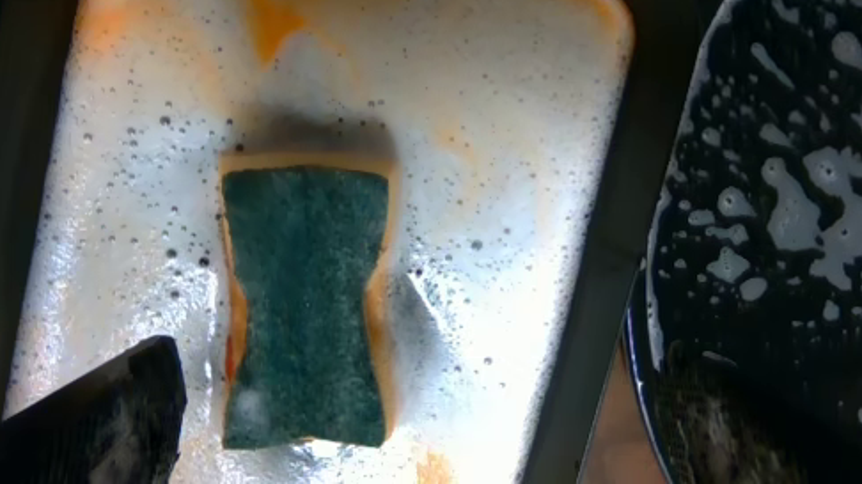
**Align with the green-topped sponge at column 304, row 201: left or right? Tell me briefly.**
I'd say left.

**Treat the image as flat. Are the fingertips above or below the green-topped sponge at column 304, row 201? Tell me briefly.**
In the image, the fingertips are below the green-topped sponge at column 304, row 201.

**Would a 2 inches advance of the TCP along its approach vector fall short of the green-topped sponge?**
yes

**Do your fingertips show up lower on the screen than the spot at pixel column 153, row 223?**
Yes.

